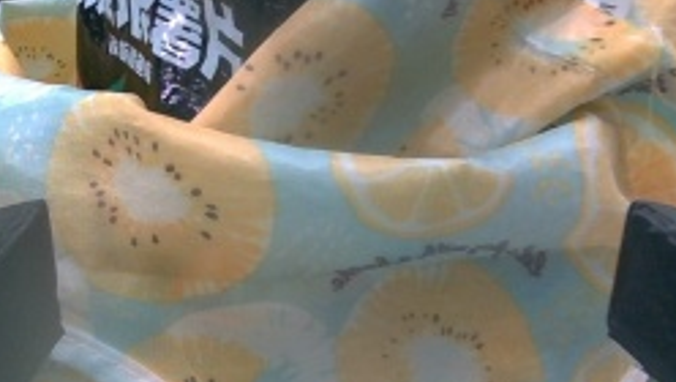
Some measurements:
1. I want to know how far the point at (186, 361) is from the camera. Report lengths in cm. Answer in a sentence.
The point at (186, 361) appears at a camera distance of 12.2 centimeters.
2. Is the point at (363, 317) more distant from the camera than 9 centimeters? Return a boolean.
true
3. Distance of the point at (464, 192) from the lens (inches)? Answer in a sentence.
From the lens, the point at (464, 192) is about 4.6 inches away.
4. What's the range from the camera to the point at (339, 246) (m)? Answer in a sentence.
The estimated depth of the point at (339, 246) from the camera is 0.115 meters.
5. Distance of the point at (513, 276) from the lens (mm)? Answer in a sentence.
The point at (513, 276) lies at roughly 129 millimeters from the camera.
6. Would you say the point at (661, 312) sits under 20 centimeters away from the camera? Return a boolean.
true
